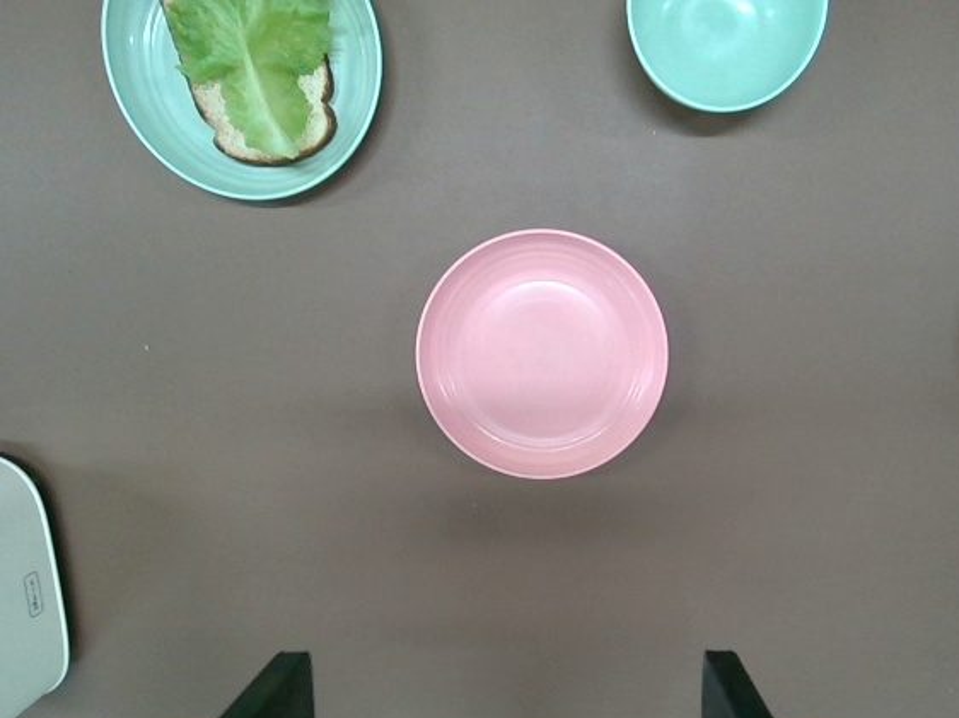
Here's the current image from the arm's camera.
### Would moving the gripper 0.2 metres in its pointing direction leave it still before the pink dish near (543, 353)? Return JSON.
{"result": true}

